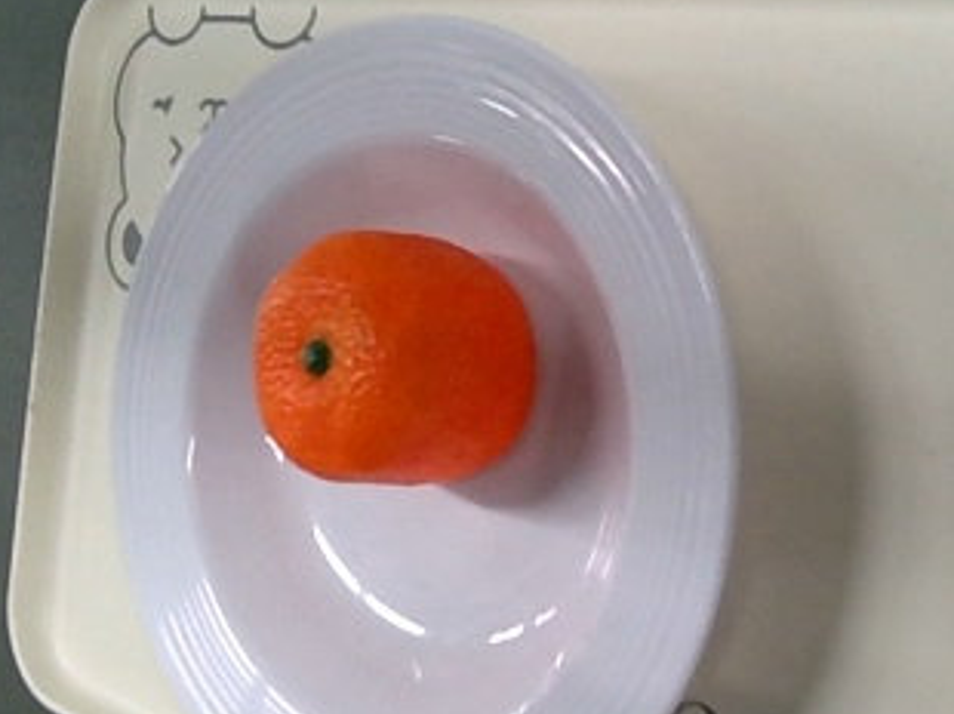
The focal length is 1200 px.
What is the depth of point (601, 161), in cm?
28.3
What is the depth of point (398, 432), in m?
0.289
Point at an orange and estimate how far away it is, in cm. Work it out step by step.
Position in the image: (392, 336)
Edge pixels: (256, 357), (533, 357)
Size in pixels = 533 - 256 = 277 px
Physical size ≈ 7.0 cm
Distance from the camera = focal length × physical size / size in pixels = 1200 × 7.0 / 277 = 30.3 cm
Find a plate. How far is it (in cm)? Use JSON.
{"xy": [426, 669], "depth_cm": 34.6}
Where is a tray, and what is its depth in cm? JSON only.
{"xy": [924, 152], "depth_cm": 26.9}
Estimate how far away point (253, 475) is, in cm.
38.2
